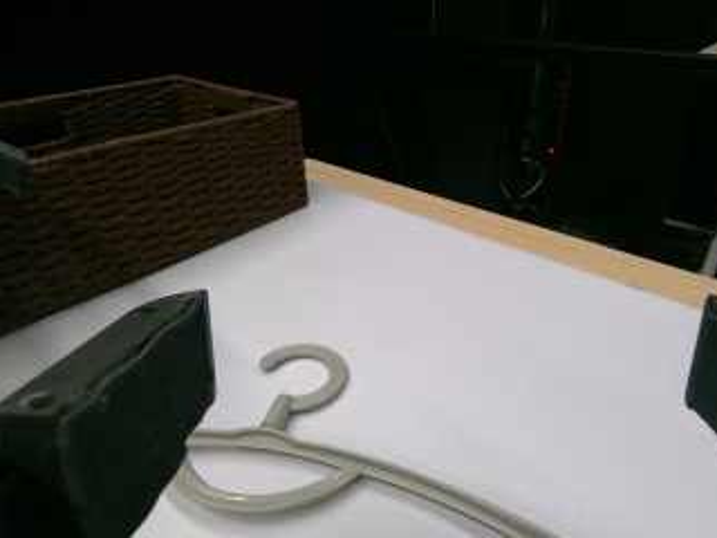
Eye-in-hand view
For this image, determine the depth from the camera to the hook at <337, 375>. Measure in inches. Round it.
Roughly 13 inches.

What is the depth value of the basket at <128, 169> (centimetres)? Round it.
Roughly 43 centimetres.

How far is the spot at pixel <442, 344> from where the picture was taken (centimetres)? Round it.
Roughly 36 centimetres.

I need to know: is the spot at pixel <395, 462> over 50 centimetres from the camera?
Nope.

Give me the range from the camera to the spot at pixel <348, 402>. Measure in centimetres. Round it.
Roughly 32 centimetres.

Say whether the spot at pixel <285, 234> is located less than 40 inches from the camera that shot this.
Yep.

